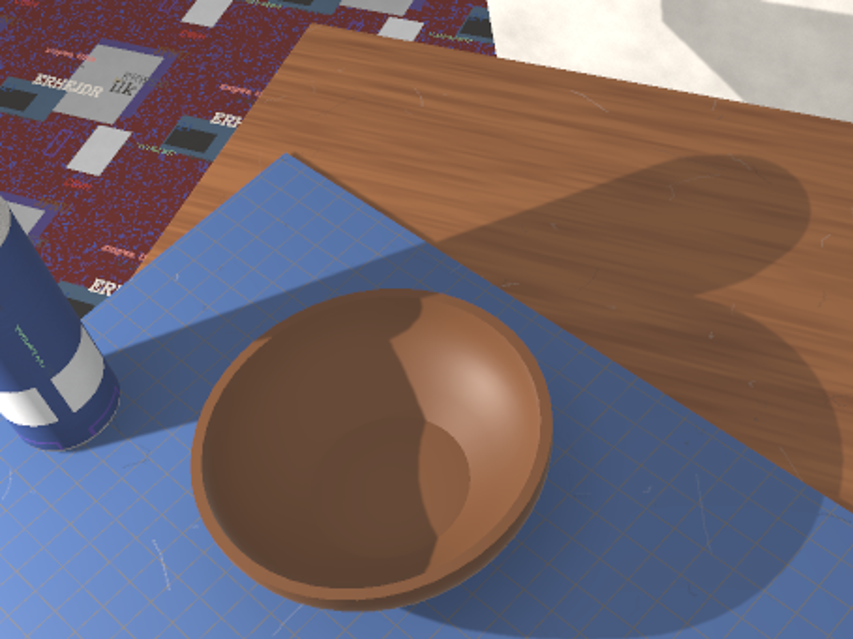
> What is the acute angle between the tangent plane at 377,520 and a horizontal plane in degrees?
0
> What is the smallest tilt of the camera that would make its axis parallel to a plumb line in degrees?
39
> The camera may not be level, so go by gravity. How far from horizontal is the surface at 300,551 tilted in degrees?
32
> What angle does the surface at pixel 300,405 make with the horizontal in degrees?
37
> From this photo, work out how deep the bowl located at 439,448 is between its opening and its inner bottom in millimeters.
44
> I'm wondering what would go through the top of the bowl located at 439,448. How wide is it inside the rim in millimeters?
145
